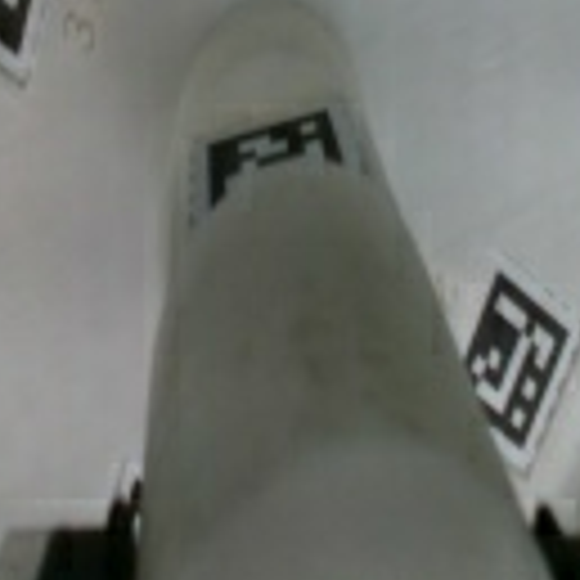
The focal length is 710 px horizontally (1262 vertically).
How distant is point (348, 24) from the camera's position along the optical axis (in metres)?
0.148

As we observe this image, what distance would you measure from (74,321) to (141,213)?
0.84 inches

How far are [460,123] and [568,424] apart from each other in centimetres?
5.2

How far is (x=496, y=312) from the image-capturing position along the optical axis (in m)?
0.165

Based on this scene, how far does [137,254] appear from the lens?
0.157 metres

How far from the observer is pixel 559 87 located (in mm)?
153

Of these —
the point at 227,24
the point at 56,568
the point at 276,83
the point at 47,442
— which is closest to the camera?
the point at 56,568

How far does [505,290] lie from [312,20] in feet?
0.191

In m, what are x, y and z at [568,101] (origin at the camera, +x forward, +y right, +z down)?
(0.154, 0.061, -0.023)

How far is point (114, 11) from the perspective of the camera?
0.145 metres

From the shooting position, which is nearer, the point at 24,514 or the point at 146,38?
the point at 146,38

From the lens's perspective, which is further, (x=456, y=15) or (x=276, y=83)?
(x=456, y=15)

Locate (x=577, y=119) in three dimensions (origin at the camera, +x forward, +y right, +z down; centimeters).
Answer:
(15.5, 6.3, -2.1)

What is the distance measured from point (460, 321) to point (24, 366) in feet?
0.327

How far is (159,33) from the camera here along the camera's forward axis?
0.146m

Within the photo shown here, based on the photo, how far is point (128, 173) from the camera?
6.02 inches

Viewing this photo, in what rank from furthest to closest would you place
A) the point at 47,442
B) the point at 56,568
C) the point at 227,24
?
the point at 47,442
the point at 227,24
the point at 56,568

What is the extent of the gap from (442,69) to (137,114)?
0.066m

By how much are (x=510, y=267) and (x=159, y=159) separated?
0.263ft

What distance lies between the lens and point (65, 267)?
157 mm

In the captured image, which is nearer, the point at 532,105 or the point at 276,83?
the point at 276,83

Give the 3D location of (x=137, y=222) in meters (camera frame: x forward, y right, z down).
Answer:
(0.155, -0.034, -0.008)

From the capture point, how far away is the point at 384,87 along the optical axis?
0.496 feet
